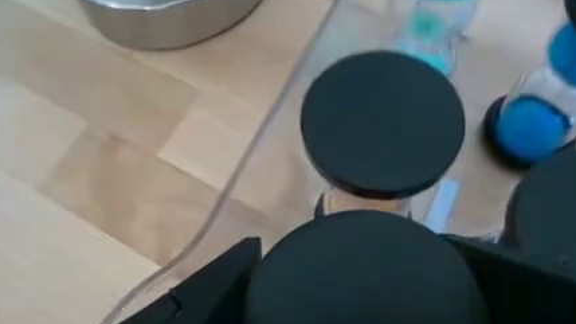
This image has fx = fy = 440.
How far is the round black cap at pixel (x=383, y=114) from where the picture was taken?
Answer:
Roughly 4.8 in
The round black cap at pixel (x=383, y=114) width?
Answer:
Roughly 1.8 in
